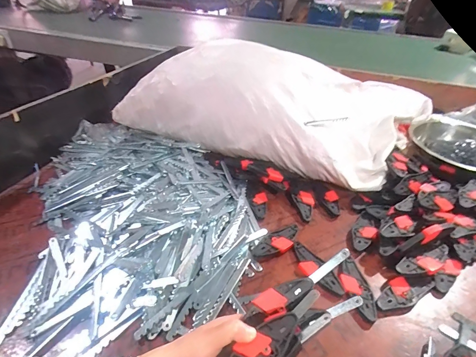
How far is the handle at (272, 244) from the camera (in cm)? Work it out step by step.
Opposite edges: (252, 249), (298, 231)
True span ≈ 9.7 cm
Span in pixels = sqrt((298 - 252)^2 + (249 - 231)^2) = 49 px
Focal length ≈ 290 px
Distance from the camera = focal length * true span / span in pixels = 290 * 9.7 / 49 = 57.4 cm
